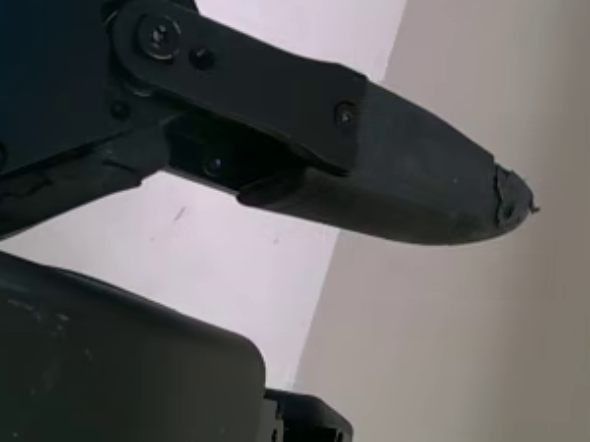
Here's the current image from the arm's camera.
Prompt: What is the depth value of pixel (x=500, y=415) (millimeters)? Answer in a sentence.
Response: Looking through the camera, pixel (x=500, y=415) is about 709 mm away.

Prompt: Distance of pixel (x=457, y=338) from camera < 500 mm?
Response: no

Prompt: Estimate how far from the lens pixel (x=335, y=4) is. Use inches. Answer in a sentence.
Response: From where the picture was taken, pixel (x=335, y=4) is about 22.0 in away.

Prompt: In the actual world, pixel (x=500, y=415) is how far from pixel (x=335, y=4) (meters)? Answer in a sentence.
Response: Going straight from pixel (x=500, y=415) to pixel (x=335, y=4) covers 0.387 m.

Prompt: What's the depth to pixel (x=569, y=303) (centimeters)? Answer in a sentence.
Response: In camera coordinates, pixel (x=569, y=303) has a depth of 72.4 cm.

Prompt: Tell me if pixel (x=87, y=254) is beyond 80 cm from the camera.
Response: no

